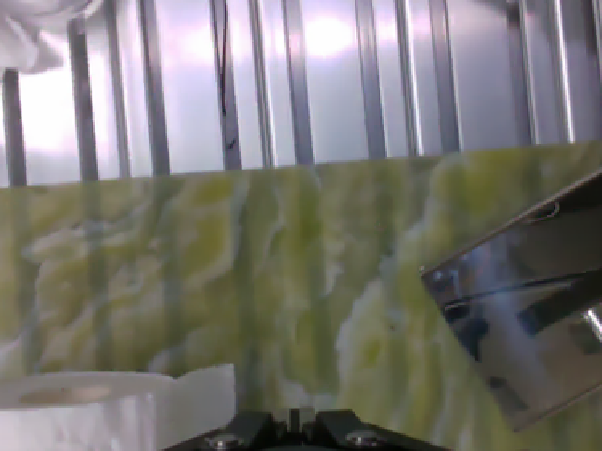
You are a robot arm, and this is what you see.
> From the camera, how far is the surface at (185, 302)?
[A] 606 mm
[B] 394 mm
[C] 256 mm
[B] 394 mm
> Depth reading at the surface at (487, 153)?
[A] 212 mm
[B] 702 mm
[C] 385 mm
[C] 385 mm
> Length of the straight line joining the surface at (45, 350) and the surface at (185, 302)?
[A] 81 mm
[B] 175 mm
[A] 81 mm
